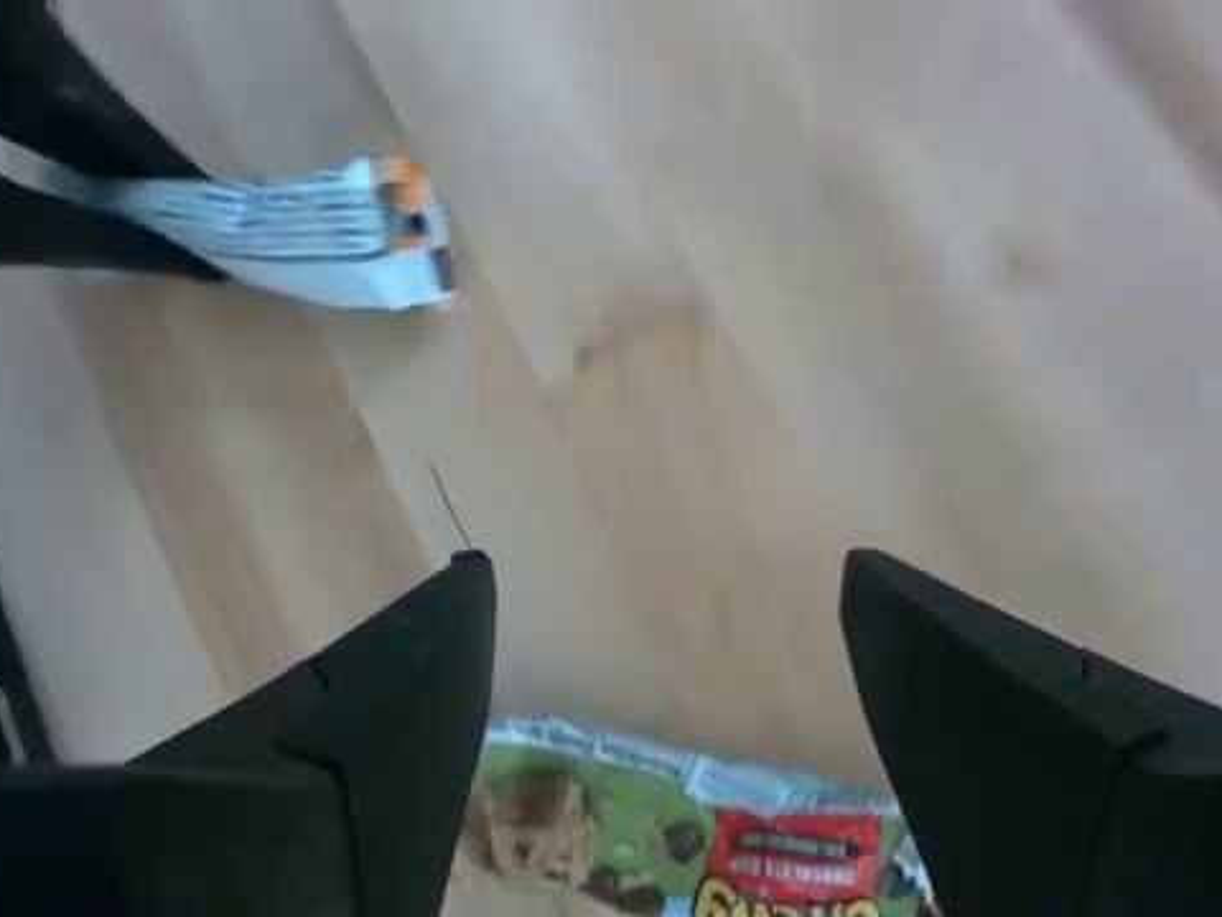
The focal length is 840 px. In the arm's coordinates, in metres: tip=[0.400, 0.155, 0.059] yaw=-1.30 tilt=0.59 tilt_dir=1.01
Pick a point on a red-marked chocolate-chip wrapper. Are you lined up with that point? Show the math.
Red-marked chocolate-chip wrapper: pixel (665, 841)
Where the gripper would land: (797, 567)
Error right in the picture ≈ -0.020 m
Error up in the picture ≈ -0.050 m
Picture right, in the arm's axes = (cos(yaw), sin(yaw)) = (cos(-1.30), sin(-1.30)) = (0.267, -0.964)
Picture up, in the arm's axes = (-sin(yaw), cos(yaw)) = (0.964, 0.267)
Move = error right × picture right + error up × picture up = -0.020 × (0.267, -0.964) + (-0.050) × (0.964, 0.267) = (-0.054, 0.006) m
Target = tip + move = (0.400, 0.155) + (-0.054, 0.006) = (0.346, 0.161) m
Distance to move = √((-0.054)² + 0.006²) = 0.054 m
Lined up (within 0.02 m)? 0.054 ≥ 0.02, so no
